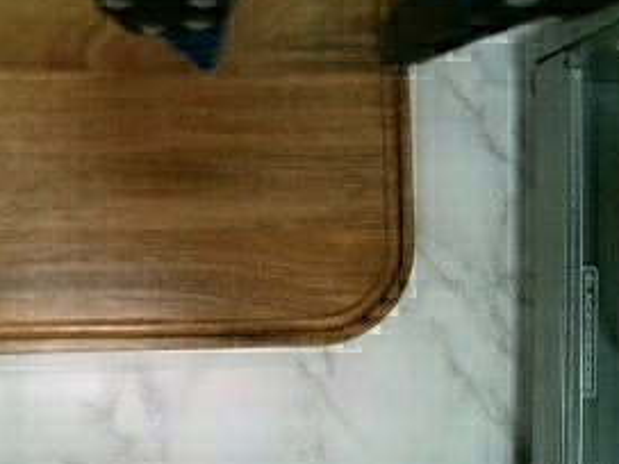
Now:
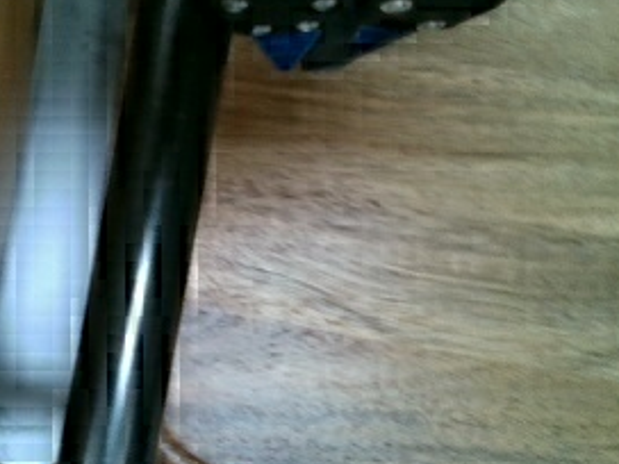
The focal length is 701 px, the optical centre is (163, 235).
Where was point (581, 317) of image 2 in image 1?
out of view
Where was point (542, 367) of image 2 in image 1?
out of view
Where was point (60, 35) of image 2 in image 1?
out of view
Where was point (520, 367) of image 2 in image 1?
out of view
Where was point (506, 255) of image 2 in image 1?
out of view
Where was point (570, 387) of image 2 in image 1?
out of view
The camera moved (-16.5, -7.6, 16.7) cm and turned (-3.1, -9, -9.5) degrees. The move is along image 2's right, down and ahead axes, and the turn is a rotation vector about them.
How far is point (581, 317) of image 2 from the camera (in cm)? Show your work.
Same point in image 1: out of view, so can't triangulate
Estimated depth ≈ 21.1 cm
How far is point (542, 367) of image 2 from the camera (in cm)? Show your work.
Same point in image 1: out of view, so can't triangulate
Estimated depth ≈ 21.1 cm
